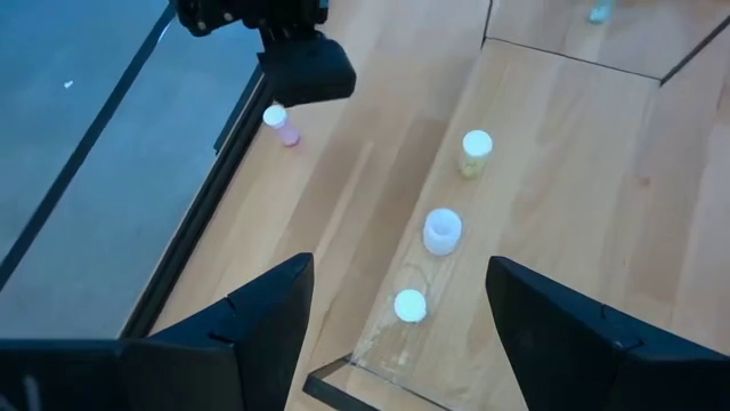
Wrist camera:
In the photo, the pink bottle seen at 277,121 is found to the left of the gripper.
The camera is separated from the pink bottle seen at 277,121 by 432 mm.
